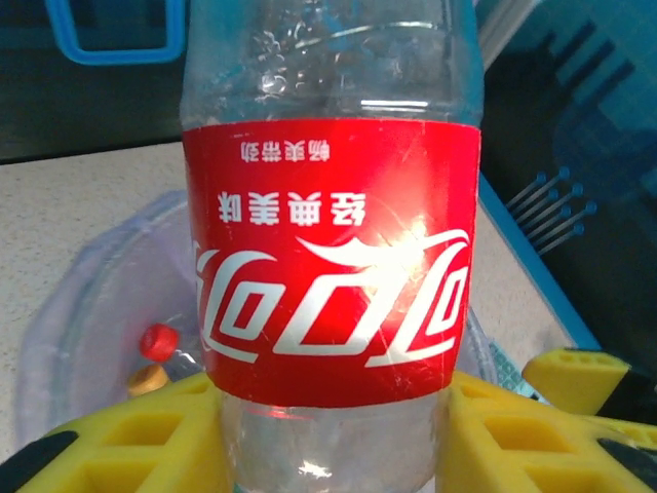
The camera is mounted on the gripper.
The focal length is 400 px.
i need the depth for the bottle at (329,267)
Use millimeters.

64 millimeters

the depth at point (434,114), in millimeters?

66 millimeters

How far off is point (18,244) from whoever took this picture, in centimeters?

47.9 centimeters

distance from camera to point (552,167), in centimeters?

69.6 centimeters

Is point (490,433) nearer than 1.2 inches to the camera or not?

no

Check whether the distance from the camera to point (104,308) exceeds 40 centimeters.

no

